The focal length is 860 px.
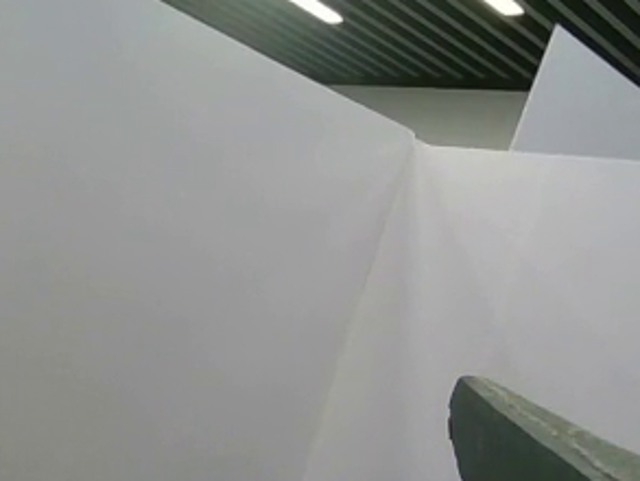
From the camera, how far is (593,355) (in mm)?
1003

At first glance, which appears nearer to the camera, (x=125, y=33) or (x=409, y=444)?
(x=125, y=33)

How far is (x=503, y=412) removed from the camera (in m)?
0.129

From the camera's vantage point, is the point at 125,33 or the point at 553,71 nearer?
the point at 125,33

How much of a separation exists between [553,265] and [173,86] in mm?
506

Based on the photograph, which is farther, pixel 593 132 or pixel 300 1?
pixel 300 1

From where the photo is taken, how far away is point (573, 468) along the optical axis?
4.09 inches

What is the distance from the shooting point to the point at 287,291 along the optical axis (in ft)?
3.930

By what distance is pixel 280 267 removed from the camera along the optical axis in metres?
1.186

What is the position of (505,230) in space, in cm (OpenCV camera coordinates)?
(23.3, -1.1, 113.3)

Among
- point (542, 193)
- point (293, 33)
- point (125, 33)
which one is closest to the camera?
point (125, 33)

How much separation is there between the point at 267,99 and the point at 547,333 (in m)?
0.455

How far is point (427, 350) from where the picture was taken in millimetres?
1167

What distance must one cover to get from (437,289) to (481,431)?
1.057 m

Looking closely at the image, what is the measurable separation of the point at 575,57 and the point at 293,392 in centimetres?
77.8

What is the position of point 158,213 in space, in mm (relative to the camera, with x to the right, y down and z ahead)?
(-200, -33, 1048)

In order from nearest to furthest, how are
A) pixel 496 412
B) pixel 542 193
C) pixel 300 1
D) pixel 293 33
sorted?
pixel 496 412 → pixel 542 193 → pixel 300 1 → pixel 293 33

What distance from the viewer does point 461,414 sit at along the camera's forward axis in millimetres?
148

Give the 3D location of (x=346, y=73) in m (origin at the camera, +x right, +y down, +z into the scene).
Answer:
(0.137, -0.945, 5.000)

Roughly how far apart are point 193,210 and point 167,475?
13.92 inches

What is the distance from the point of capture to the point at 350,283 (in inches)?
50.12

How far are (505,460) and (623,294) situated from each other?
3.042 feet

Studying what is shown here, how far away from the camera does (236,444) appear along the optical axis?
118.1 centimetres
